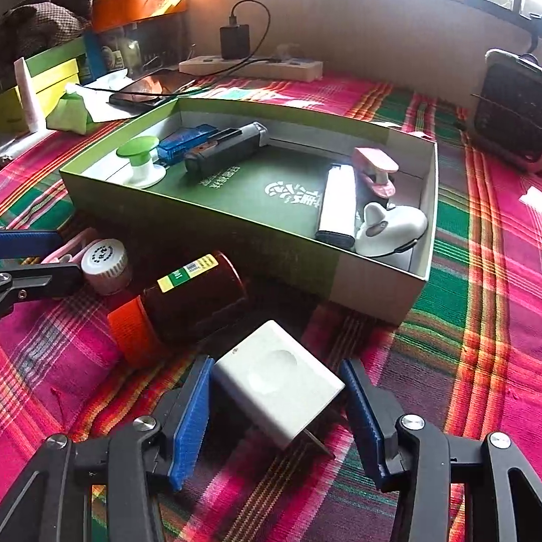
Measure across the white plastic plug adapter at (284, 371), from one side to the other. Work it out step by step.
True size ~ 3.2 cm
Edges: (244, 412), (306, 350)
Size in the image = sqrt((306 - 244)**2 + (412 - 350)**2) = 88 px
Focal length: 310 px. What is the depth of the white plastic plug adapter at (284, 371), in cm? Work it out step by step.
Depth = focal length * true size / size in the image = 310 * 3.2 / 88 = 11.3 cm
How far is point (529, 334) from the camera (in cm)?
13.4
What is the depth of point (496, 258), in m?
0.172
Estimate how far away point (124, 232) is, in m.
0.183
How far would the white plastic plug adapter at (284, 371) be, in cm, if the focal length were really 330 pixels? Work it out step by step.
Depth = focal length * true size / size in the image = 330 * 3.2 / 88 = 12.0 cm
